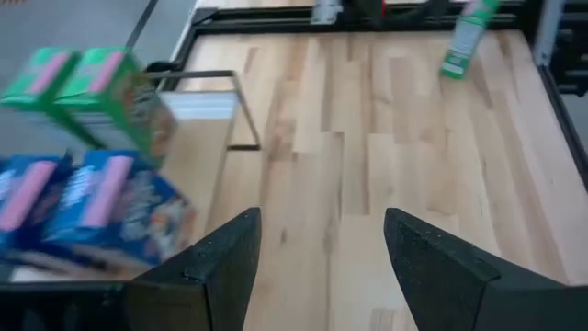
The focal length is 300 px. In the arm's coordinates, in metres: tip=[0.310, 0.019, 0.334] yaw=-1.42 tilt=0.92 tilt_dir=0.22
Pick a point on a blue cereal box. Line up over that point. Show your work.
Blue cereal box: at (123, 220)
Where the gripper would land: (327, 318)
Error right in the picture ≈ -0.144 m
Error up in the picture ≈ 0.040 m
Picture right, in the arm's axes = (cos(yaw), sin(yaw)) = (cos(-1.42), sin(-1.42)) = (0.150, -0.989)
Picture up, in the arm's axes = (-sin(yaw), cos(yaw)) = (0.989, 0.150)
Move = error right · picture right + error up · picture up = -0.144 · (0.150, -0.989) + 0.040 · (0.989, 0.150) = (0.018, 0.148) m
Target = tip + move = (0.310, 0.019) + (0.018, 0.148) = (0.328, 0.167) m
Distance to move = √(0.018² + 0.148²) = 0.149 m
Lined up before moving (within 0.02 m)? 0.149 ≥ 0.02, so no
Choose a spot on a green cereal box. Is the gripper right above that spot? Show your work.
Green cereal box: at (108, 97)
Where the gripper would land: (327, 318)
Error right in the picture ≈ -0.190 m
Error up in the picture ≈ 0.158 m
Picture right, in the arm's axes = (cos(yaw), sin(yaw)) = (cos(-1.42), sin(-1.42)) = (0.150, -0.989)
Picture up, in the arm's axes = (-sin(yaw), cos(yaw)) = (0.989, 0.150)
Move = error right · picture right + error up · picture up = -0.190 · (0.150, -0.989) + 0.158 · (0.989, 0.150) = (0.128, 0.212) m
Target = tip + move = (0.310, 0.019) + (0.128, 0.212) = (0.438, 0.231) m
Distance to move = √(0.128² + 0.212²) = 0.248 m
Lined up (within 0.02 m)? 0.248 ≥ 0.02, so no
